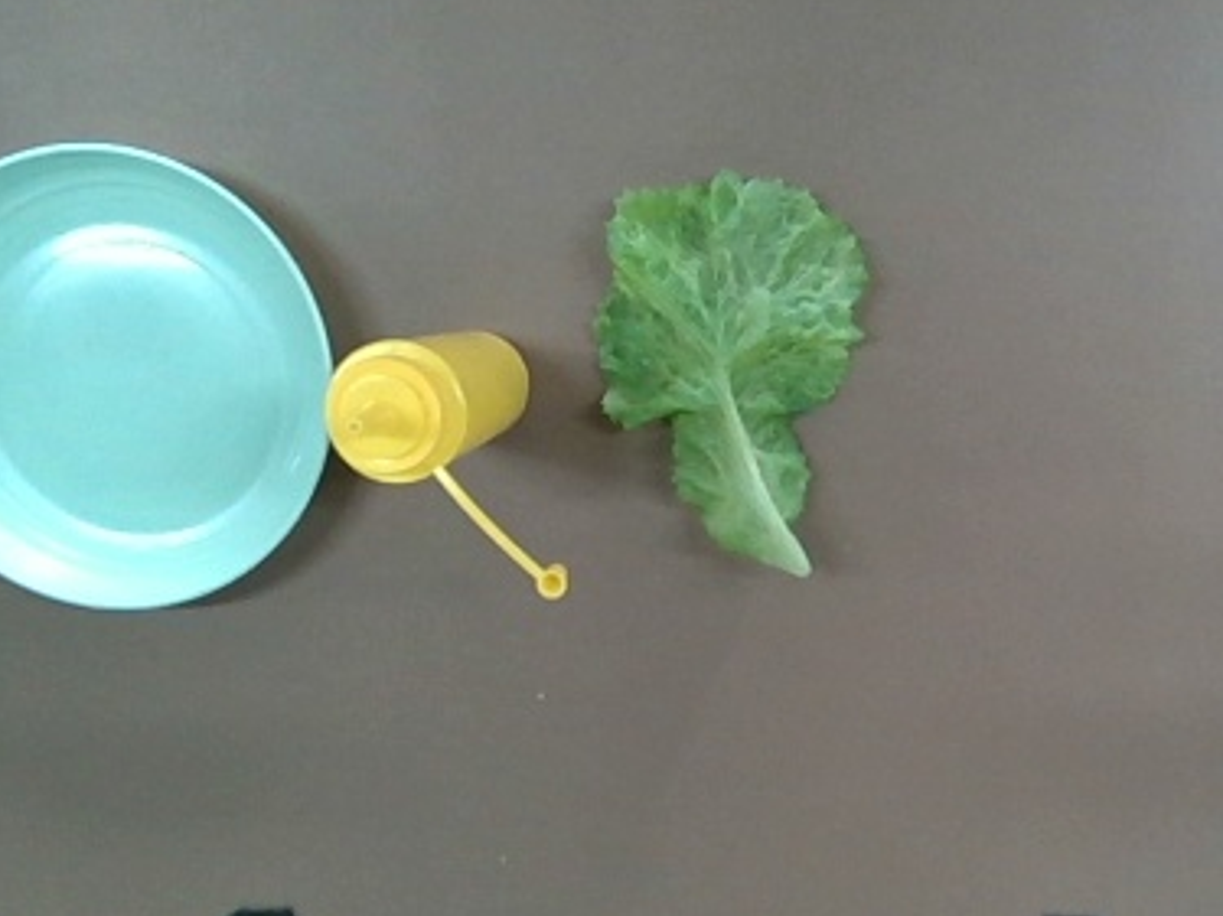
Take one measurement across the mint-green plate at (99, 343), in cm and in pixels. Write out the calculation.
Actual span ≈ 19.8 cm
Edges: (102, 145), (102, 607)
Apparent span = 607 - 145 = 462 px
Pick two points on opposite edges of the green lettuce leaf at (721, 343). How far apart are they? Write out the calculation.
Actual span ≈ 13.8 cm
Edges: (686, 499), (758, 181)
Apparent span = √((758 - 686)² + (499 - 181)²) = 326 px
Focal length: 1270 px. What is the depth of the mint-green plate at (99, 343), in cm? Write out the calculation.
Depth = focal length × actual span / apparent span = 1270 × 19.8 / 462 = 54.4 cm
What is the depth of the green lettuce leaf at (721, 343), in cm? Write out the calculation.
Depth = focal length × actual span / apparent span = 1270 × 13.8 / 326 = 53.8 cm
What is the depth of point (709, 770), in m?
0.584
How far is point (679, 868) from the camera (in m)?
0.592
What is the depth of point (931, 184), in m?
0.540
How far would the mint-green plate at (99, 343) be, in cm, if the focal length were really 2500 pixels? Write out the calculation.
Depth = focal length × actual span / apparent span = 2500 × 19.8 / 462 = 107.1 cm
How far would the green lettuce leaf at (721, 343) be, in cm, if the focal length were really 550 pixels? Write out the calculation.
Depth = focal length × actual span / apparent span = 550 × 13.8 / 326 = 23.3 cm
